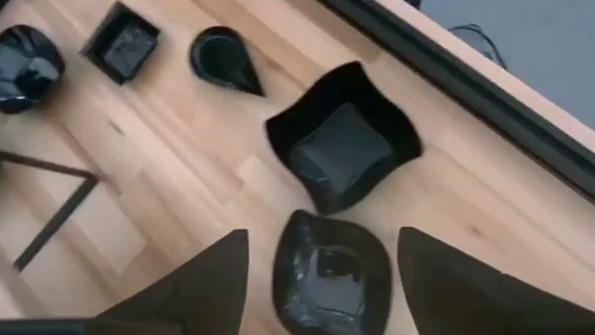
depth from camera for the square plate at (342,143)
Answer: ~0.288 m
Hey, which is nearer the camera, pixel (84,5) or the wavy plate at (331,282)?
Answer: the wavy plate at (331,282)
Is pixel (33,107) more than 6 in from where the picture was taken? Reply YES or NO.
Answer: YES
